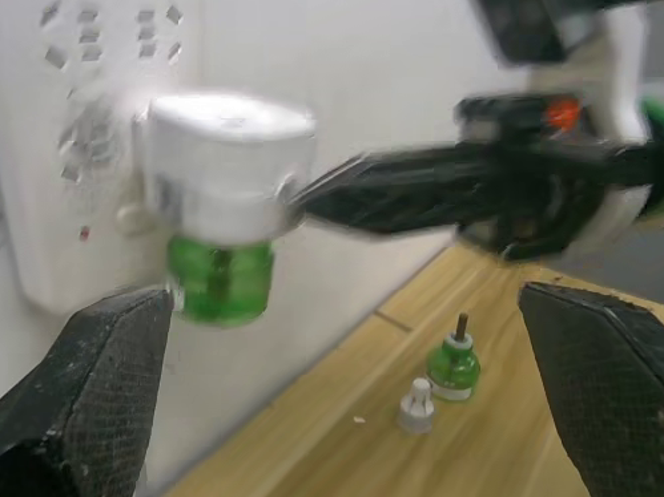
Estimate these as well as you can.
Pixel (297, 371) is at a depth of 0.445 m.
Measured point to point, pixel (407, 298) and the spare bottle at (455, 364) are 0.149 m apart.
In this image, the depth of pixel (568, 206) is roughly 0.210 m.
